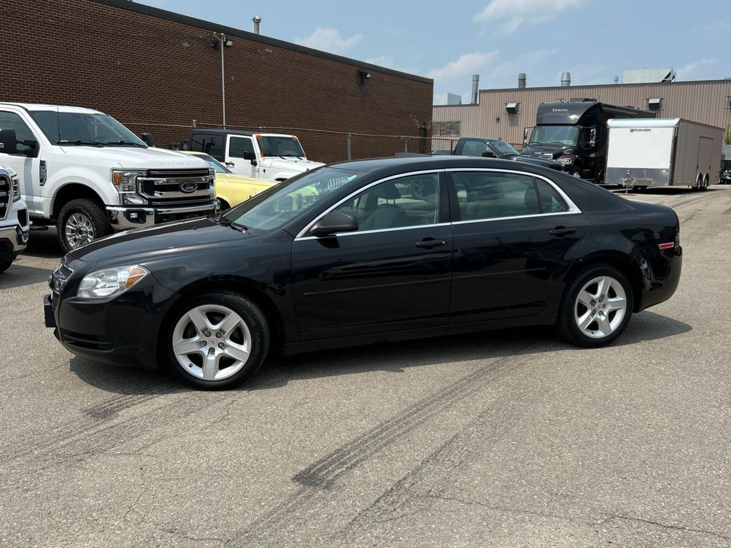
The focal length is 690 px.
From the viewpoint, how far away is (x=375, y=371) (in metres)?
5.00

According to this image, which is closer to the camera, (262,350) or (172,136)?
(262,350)

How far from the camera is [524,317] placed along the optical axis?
5371 millimetres

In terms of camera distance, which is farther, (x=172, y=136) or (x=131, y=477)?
(x=172, y=136)

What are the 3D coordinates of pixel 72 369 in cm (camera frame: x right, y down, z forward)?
(-212, 69, 496)

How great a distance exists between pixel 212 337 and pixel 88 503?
60.5 inches

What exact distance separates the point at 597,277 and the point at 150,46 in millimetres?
18787

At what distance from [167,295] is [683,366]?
3.75 metres

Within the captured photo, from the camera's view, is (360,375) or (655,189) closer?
(360,375)

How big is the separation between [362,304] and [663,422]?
204 cm

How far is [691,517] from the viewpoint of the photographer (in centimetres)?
304

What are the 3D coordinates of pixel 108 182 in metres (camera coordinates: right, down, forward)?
(-3.44, -1.22, 9.21)

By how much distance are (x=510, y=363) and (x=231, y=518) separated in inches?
109

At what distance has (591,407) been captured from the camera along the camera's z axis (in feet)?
14.1

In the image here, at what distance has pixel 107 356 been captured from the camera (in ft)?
14.5

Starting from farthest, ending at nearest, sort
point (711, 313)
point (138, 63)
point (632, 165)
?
point (632, 165), point (138, 63), point (711, 313)

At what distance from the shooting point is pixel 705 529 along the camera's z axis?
2943 mm

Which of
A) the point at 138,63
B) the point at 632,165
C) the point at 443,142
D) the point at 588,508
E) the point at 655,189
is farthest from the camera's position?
the point at 443,142

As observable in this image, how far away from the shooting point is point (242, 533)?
9.58ft

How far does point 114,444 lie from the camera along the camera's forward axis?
3.77 metres

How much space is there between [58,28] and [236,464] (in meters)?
17.9

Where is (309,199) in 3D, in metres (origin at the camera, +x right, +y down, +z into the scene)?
(-0.41, -0.55, 5.10)

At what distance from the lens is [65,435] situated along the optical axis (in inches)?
152
